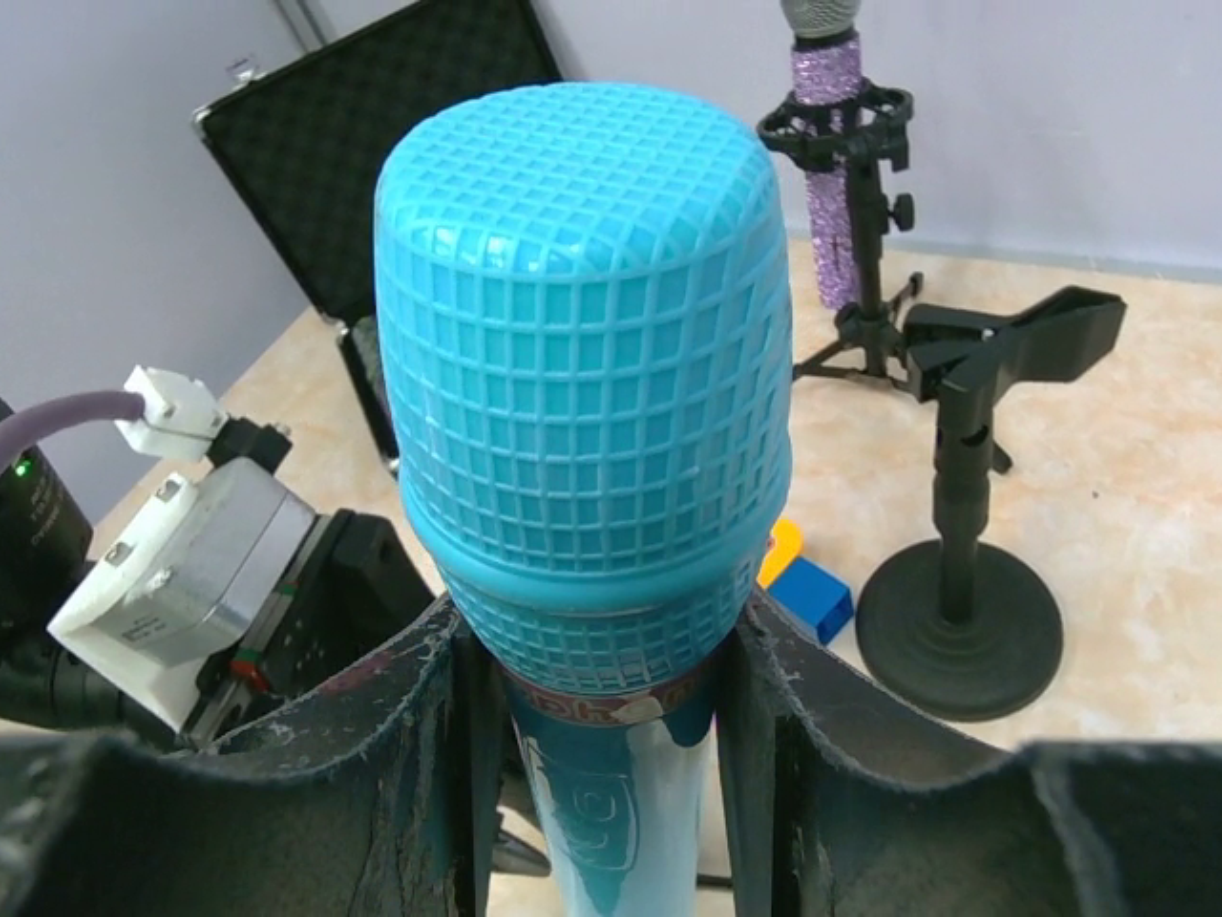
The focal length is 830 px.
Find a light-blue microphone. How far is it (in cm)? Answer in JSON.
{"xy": [581, 383], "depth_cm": 6.9}
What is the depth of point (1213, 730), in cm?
40.3
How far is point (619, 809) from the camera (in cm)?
12.2
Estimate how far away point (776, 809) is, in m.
0.087
